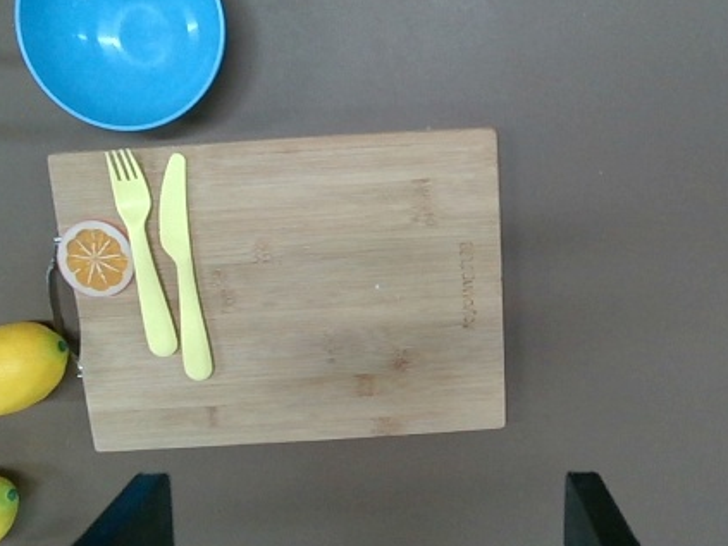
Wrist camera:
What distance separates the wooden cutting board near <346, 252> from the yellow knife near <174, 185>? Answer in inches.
5.3 in.
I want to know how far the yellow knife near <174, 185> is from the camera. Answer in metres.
0.488 m.
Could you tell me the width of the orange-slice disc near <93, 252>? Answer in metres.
0.055 m.
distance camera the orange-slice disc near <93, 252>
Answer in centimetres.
49.3 cm.
